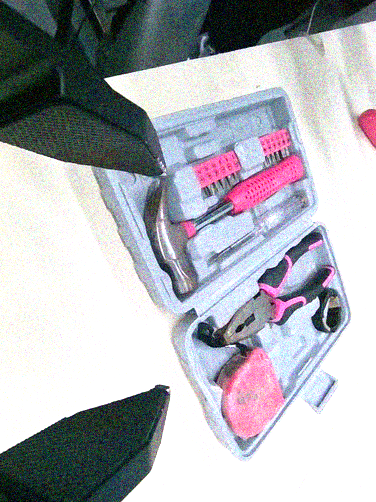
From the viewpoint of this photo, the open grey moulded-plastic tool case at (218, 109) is 22.7 cm away.
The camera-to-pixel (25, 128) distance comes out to 6.4 cm.
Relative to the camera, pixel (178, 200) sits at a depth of 20.8 cm.
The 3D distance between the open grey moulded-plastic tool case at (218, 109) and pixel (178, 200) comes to 7.9 cm.
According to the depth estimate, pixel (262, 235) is 26.5 cm from the camera.
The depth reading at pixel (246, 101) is 24.5 cm.
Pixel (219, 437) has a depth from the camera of 23.0 cm.
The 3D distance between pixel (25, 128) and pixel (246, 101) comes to 22.0 cm.
